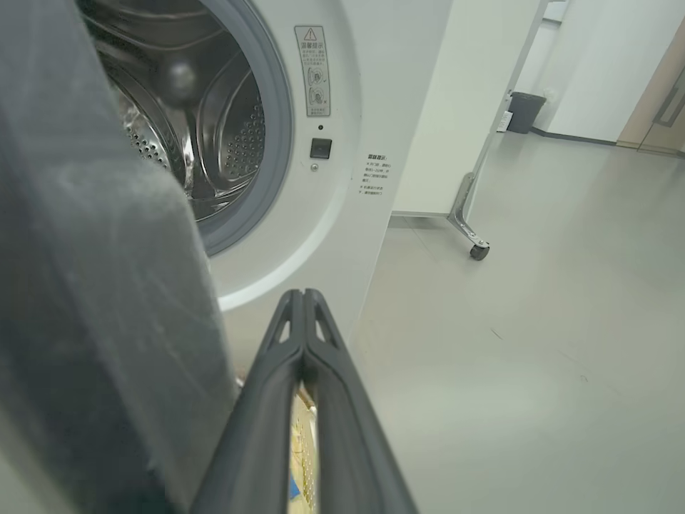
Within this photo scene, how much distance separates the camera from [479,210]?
1.572m

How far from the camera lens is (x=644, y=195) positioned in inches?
84.93

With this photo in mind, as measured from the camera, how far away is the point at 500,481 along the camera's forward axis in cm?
62.1

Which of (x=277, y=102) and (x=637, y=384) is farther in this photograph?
(x=637, y=384)

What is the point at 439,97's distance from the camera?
3.399 feet

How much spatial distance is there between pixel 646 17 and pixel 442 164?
2.878 metres

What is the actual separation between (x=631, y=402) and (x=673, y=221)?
4.950 ft

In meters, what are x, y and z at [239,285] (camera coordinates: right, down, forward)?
(-0.138, 0.038, 0.460)

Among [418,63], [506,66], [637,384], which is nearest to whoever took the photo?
[418,63]

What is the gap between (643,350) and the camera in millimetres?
990

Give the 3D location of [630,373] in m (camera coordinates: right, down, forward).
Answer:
(0.679, 0.277, 0.906)

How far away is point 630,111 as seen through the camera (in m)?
3.155

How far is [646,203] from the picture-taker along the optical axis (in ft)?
6.647

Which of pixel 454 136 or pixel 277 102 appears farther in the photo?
pixel 454 136

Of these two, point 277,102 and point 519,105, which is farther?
point 519,105

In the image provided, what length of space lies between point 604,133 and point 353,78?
3.798 meters

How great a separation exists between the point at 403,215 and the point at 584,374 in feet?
2.210

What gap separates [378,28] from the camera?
0.307 meters

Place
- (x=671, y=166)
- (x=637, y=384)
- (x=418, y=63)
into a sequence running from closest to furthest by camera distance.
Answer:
(x=418, y=63) < (x=637, y=384) < (x=671, y=166)

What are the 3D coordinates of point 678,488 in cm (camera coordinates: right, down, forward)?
(60.4, 41.7, 67.7)

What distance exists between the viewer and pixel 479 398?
751 millimetres

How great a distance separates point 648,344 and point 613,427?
385mm

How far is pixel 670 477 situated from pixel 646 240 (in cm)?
123.0
